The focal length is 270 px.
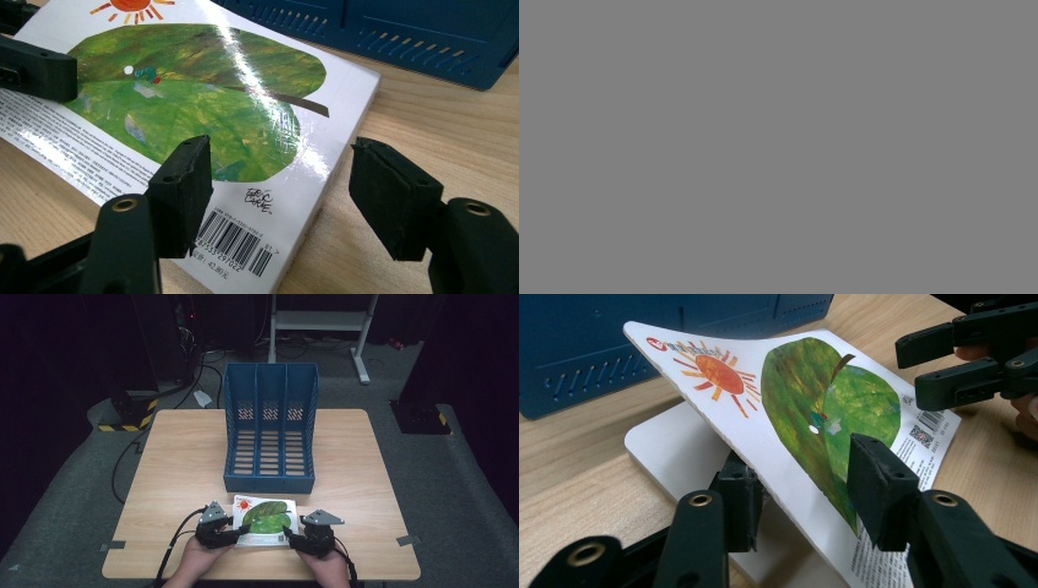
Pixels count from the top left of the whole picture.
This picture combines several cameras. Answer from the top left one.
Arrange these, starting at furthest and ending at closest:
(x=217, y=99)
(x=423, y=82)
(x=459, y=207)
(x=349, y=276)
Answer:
(x=423, y=82)
(x=217, y=99)
(x=349, y=276)
(x=459, y=207)

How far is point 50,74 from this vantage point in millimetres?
123

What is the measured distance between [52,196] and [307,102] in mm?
149

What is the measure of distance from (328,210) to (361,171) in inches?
1.63

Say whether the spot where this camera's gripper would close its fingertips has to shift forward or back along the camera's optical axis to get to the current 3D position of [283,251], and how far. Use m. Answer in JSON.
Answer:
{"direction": "back", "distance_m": 0.019}

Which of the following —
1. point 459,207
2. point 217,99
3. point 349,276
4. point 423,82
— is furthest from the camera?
point 423,82

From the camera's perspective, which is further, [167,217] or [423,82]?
[423,82]

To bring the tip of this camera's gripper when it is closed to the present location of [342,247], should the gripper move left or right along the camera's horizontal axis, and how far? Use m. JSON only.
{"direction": "right", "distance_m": 0.027}

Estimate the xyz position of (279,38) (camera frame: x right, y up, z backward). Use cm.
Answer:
(1.1, 6.0, -14.6)

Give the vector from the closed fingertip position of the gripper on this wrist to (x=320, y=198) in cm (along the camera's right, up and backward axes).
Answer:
(1.5, -1.4, 1.0)

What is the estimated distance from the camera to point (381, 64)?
6.54 inches

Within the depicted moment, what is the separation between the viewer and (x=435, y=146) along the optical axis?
0.132 meters

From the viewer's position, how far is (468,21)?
125mm

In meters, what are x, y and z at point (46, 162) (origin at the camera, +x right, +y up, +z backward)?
(-0.091, -0.007, -0.113)

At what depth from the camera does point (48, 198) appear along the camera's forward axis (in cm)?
14.8

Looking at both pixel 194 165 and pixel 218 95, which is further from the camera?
pixel 218 95

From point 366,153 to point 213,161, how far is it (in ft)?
0.194

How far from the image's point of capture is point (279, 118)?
0.119 m

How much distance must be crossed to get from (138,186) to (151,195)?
4.7cm

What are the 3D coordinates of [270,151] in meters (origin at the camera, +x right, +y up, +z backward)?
(0.004, -0.002, -0.110)

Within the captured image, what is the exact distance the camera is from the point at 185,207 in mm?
69

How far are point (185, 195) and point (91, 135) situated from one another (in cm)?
7.8

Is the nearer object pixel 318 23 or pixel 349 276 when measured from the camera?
pixel 349 276

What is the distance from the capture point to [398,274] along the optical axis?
10.5cm

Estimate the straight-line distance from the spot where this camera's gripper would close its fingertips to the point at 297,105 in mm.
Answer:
29

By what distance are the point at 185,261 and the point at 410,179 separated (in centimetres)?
7.8

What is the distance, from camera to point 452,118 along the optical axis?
0.455 ft
